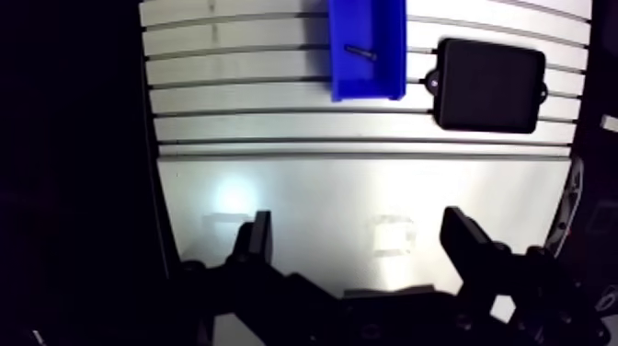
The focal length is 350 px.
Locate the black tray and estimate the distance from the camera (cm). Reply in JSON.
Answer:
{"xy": [487, 86], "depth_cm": 50.9}

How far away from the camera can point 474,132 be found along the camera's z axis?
0.55m

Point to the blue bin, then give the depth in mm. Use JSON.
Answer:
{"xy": [368, 77], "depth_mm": 520}

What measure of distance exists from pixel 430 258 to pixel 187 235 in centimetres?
48.4

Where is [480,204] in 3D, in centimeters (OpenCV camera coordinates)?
(35.0, 5.3, 60.2)

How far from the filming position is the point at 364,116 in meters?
0.55

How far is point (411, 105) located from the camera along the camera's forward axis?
53.9 centimetres

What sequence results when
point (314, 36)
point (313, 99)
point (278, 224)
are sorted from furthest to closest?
point (278, 224) → point (313, 99) → point (314, 36)

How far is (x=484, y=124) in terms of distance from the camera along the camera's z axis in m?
0.54

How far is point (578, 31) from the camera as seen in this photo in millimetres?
448

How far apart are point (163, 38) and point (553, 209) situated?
0.81 meters

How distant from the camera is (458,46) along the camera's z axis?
48.5cm

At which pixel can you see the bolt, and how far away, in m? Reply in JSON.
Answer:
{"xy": [360, 52], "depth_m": 0.497}

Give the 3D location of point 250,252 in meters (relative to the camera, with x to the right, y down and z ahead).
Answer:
(-0.017, 0.028, 0.128)

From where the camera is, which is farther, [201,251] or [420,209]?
[201,251]

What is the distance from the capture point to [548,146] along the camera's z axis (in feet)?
1.82

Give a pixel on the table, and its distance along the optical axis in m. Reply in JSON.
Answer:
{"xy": [303, 198], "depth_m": 0.610}

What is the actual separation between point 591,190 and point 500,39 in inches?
76.03

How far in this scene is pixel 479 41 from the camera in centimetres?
47.4

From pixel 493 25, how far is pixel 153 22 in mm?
550

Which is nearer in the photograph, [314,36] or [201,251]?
[314,36]
